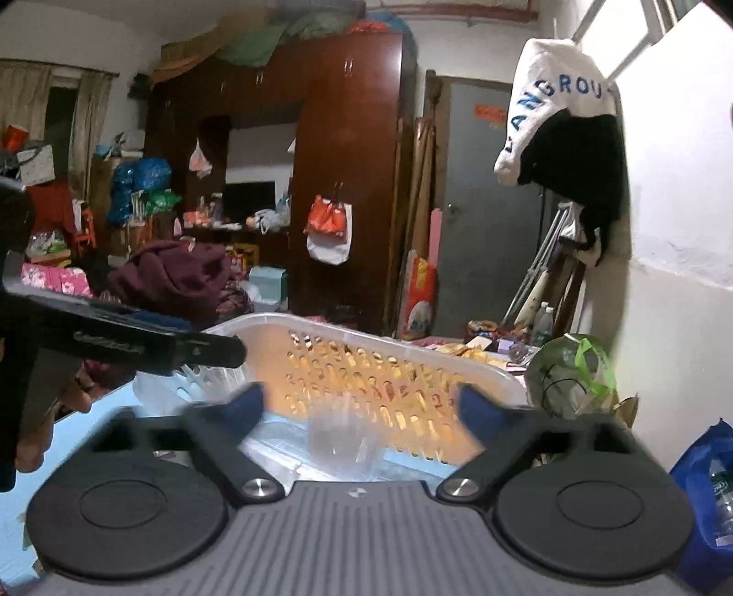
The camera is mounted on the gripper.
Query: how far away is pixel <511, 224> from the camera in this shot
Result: I'd say 2.357 metres.
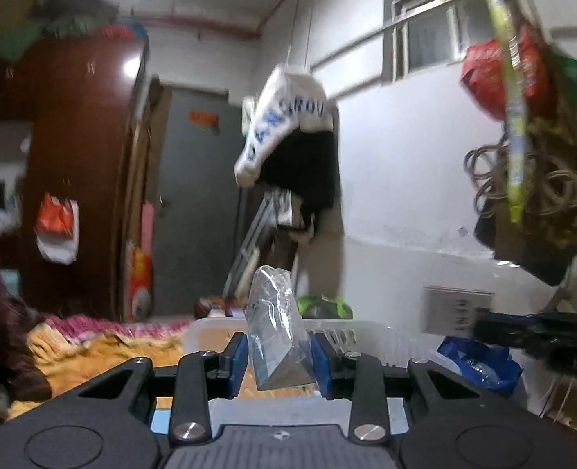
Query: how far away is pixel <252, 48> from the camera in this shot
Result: I'd say 2.828 metres.
